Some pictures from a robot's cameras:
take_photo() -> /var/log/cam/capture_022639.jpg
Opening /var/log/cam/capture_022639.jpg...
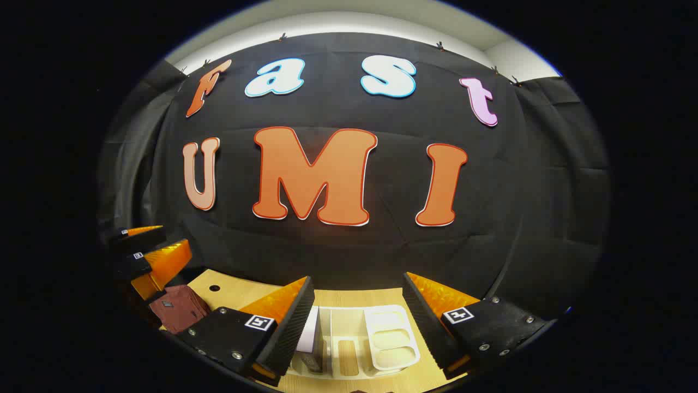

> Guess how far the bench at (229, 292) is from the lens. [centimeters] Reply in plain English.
I'd estimate 52 cm.
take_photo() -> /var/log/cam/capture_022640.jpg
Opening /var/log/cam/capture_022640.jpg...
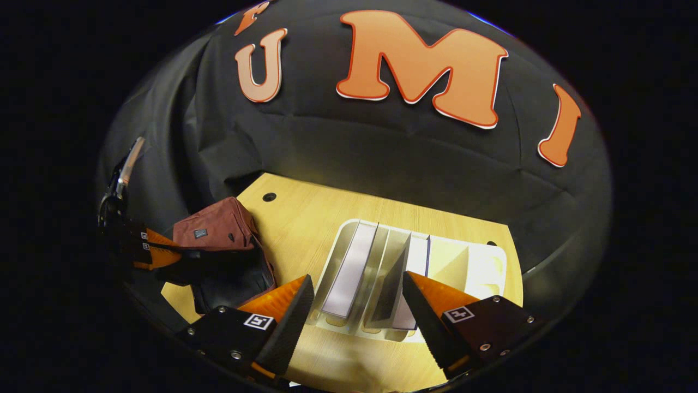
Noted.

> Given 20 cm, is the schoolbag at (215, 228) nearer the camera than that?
no
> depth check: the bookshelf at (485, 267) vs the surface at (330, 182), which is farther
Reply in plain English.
The surface at (330, 182), I'd say.
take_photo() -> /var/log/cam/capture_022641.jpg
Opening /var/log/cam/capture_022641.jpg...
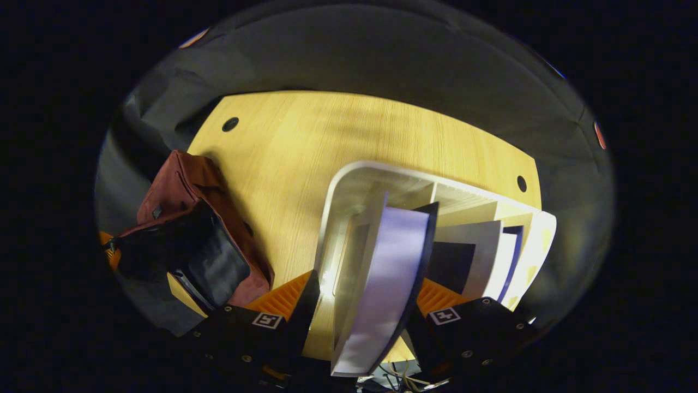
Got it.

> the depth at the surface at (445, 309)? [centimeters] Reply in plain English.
I'd estimate 7 cm.
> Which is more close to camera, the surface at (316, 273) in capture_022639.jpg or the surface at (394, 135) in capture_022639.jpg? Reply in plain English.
the surface at (394, 135) in capture_022639.jpg
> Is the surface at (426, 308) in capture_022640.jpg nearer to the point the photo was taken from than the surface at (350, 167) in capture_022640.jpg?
yes
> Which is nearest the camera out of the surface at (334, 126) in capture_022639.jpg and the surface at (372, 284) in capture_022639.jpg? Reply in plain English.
Should be the surface at (334, 126) in capture_022639.jpg.
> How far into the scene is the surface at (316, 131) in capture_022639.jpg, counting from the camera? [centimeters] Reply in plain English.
It's 46 cm away.
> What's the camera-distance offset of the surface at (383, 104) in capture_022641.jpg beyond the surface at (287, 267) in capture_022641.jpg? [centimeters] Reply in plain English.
Close to 6 cm.
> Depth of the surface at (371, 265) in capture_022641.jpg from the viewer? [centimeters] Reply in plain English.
The surface at (371, 265) in capture_022641.jpg sits about 8 cm away.
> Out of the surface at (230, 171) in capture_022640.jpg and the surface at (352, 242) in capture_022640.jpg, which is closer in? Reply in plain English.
The surface at (352, 242) in capture_022640.jpg is in front.
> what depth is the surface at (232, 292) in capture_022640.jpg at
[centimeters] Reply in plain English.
About 30 cm from the camera.
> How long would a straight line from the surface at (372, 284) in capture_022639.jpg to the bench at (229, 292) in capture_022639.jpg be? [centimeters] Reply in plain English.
Close to 63 cm.
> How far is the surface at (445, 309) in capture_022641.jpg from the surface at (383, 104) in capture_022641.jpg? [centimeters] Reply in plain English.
Close to 45 cm.
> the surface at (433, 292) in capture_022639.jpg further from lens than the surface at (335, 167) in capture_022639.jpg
no
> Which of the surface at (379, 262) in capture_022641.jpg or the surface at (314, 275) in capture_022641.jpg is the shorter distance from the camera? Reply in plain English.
The closer one is the surface at (379, 262) in capture_022641.jpg.
